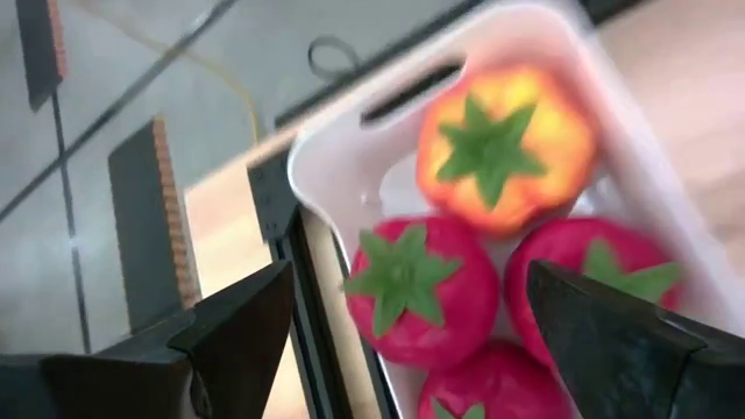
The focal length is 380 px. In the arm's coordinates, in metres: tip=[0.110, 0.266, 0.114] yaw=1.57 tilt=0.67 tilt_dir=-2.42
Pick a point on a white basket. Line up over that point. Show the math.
White basket: at (559, 36)
Spot straight below the gripper: (455, 275)
Gap right in the image ≈ 0.043 m
Gap up in the image ≈ 0.090 m
Image right, in the arm's axes = (cos(yaw), sin(yaw)) = (cos(1.57), sin(1.57)) = (0.001, 1.000)
Image up, in the arm's axes = (-sin(yaw), cos(yaw)) = (-1.000, 0.001)
Move = gap right × image right + gap up × image up = 0.043 × (0.001, 1.000) + 0.090 × (-1.000, 0.001) = (-0.090, 0.043) m
Target = tip + move = (0.110, 0.266) + (-0.090, 0.043) = (0.020, 0.309) m
Distance to move = √((-0.090)² + 0.043²) = 0.100 m
Already lined up (within 0.02 m)? 0.100 ≥ 0.02, so no
